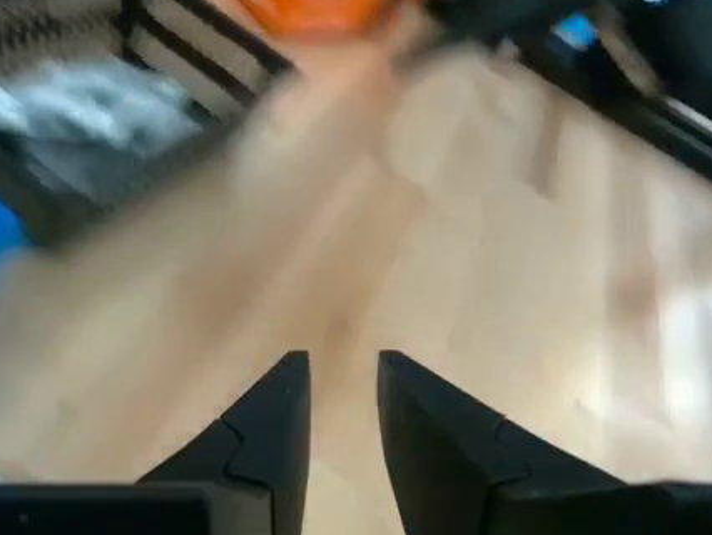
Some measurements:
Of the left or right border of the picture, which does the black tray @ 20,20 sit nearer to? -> left
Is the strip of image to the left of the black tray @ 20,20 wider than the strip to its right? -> no
